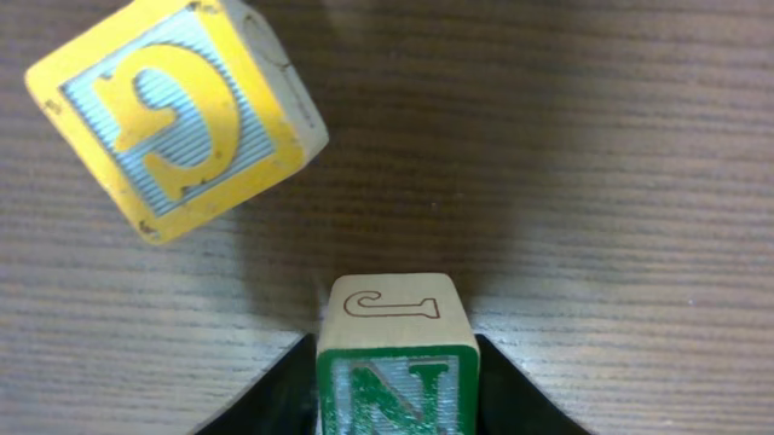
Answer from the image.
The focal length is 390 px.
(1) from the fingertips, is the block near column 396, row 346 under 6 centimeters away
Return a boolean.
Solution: True
